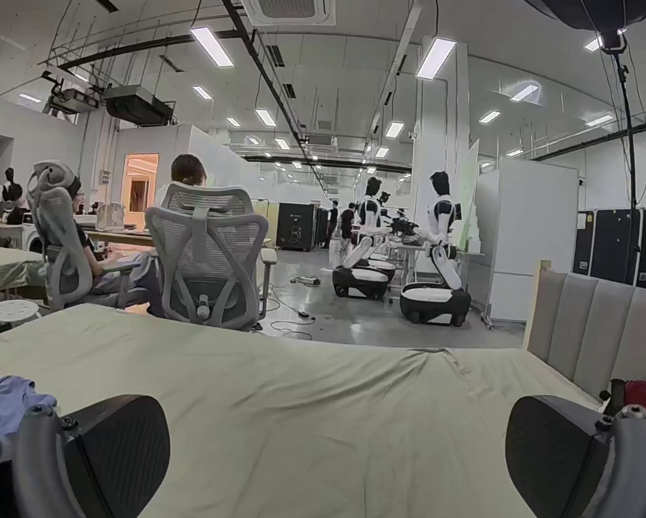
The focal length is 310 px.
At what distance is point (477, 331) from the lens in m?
2.670

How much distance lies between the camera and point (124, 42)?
469.0cm

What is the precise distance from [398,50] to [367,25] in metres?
1.023

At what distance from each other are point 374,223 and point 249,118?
18.877ft

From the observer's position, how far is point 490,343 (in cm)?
234.9

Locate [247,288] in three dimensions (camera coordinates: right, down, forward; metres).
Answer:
(-0.339, 0.133, 1.350)

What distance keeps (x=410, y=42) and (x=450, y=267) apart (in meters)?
5.118

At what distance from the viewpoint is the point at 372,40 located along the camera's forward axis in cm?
526.0

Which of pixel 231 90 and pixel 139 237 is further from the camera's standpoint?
pixel 231 90

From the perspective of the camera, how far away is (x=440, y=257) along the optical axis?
2.926 meters

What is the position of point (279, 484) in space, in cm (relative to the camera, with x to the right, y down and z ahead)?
(-7.9, 38.7, 43.5)

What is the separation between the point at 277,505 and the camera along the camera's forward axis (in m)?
0.386

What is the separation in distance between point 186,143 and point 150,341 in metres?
6.646

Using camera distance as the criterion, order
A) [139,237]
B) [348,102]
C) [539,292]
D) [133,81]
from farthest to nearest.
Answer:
[348,102], [133,81], [139,237], [539,292]

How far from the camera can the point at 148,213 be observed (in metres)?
1.091

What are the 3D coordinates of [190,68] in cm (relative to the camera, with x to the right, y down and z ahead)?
(-340.7, -473.3, 632.8)

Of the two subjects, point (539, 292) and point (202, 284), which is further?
point (202, 284)

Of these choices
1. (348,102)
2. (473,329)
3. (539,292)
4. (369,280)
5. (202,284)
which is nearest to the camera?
(539,292)

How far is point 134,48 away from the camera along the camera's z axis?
3658 mm

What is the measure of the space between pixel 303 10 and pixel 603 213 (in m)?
4.569

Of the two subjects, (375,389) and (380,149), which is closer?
(375,389)

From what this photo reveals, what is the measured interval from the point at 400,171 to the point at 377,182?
3.818m

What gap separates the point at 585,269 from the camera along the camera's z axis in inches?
130.25
